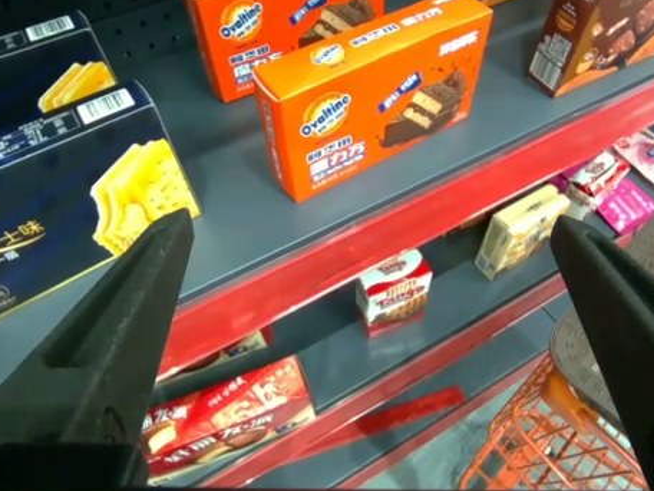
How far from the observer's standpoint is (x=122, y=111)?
27.1 cm

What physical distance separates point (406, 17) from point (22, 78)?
0.268 m

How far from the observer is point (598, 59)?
0.399 metres

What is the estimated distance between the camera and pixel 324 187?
364 mm

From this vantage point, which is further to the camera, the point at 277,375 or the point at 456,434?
the point at 456,434

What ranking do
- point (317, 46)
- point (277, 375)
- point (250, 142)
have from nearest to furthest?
1. point (317, 46)
2. point (250, 142)
3. point (277, 375)

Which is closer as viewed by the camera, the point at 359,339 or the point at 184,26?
the point at 184,26

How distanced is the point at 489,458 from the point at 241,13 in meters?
1.117

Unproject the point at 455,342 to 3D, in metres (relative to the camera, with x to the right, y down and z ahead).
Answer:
(0.209, 0.157, 0.757)

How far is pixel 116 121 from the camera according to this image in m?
0.269

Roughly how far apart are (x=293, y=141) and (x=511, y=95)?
0.231 m

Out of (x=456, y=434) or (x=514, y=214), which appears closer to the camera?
(x=514, y=214)

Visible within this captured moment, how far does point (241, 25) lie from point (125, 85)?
0.453 feet

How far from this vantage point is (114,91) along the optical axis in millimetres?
280

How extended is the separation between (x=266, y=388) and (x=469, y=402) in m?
0.702

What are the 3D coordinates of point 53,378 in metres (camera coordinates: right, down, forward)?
(-0.042, 0.021, 0.074)

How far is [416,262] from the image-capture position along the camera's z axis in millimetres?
663

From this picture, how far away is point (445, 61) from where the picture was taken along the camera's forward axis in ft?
1.102

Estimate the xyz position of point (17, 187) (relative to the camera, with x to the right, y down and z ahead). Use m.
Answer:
(-0.172, -0.032, 0.264)

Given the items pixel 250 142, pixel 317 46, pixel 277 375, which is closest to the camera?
pixel 317 46

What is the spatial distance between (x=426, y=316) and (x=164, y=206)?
0.534 m

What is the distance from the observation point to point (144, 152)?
291mm

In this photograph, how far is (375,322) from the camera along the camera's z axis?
2.333 ft
